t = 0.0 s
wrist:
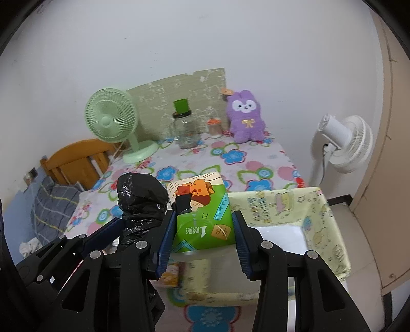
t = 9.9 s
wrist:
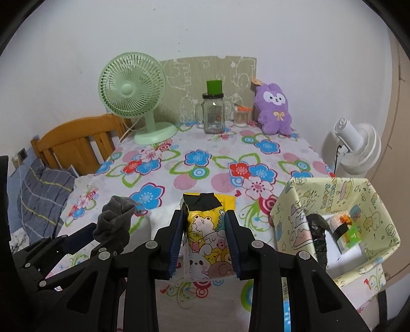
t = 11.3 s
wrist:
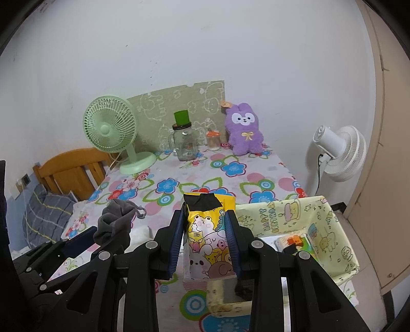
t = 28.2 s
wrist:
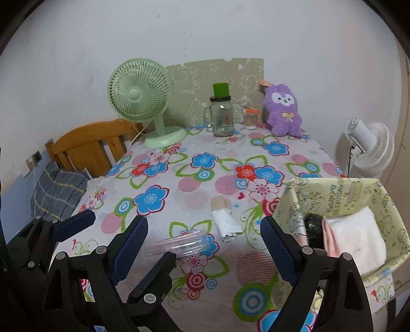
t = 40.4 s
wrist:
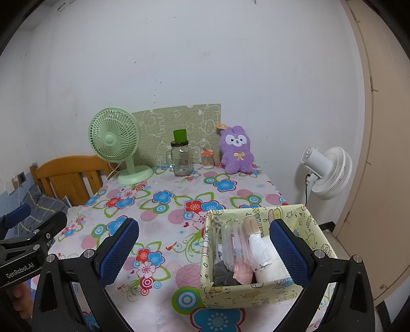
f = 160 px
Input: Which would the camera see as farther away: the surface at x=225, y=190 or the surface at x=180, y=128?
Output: The surface at x=180, y=128.
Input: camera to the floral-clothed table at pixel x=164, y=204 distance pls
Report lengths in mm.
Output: 473mm.
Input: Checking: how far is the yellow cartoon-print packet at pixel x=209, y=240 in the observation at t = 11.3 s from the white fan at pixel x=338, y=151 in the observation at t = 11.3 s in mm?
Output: 738mm.
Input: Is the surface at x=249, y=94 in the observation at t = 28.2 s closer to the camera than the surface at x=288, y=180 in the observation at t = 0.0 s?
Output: No.
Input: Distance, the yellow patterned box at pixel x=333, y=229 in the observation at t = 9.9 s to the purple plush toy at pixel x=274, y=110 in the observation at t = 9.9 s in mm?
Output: 443mm.
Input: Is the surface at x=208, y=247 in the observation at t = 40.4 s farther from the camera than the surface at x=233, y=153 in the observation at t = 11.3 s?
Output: No.
